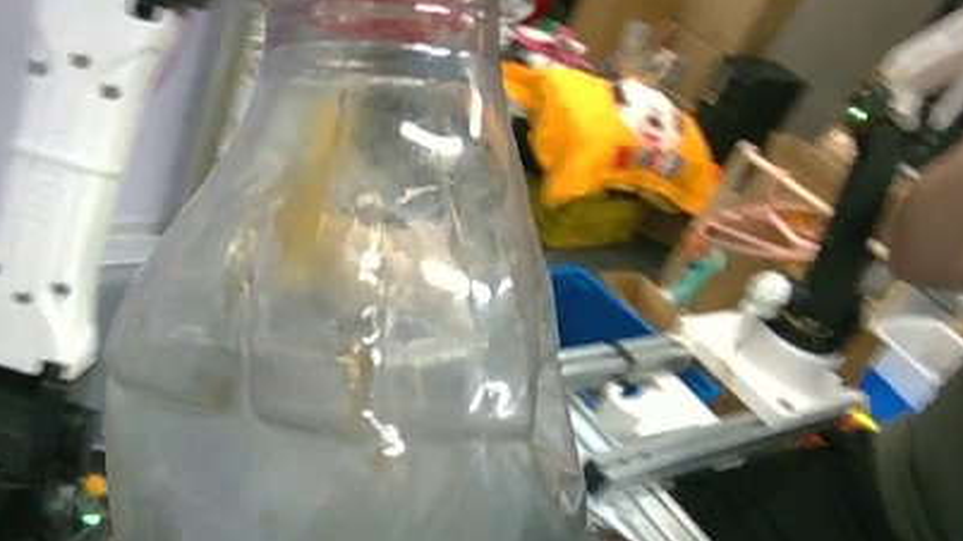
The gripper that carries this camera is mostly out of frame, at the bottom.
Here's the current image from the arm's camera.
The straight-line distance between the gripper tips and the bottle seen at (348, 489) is 6 cm.
